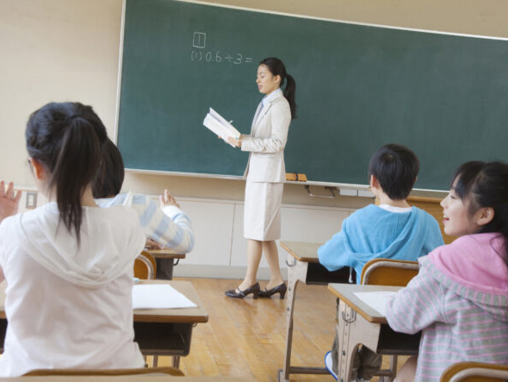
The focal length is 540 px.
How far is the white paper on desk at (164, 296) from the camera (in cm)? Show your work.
Endpoints: (132, 304), (196, 304)
Real size ≈ 18.3 cm
Size in the image = 196 − 132 = 64 px
Depth = focal length × real size / size in the image = 540 × 18.3 / 64 = 154.4 cm
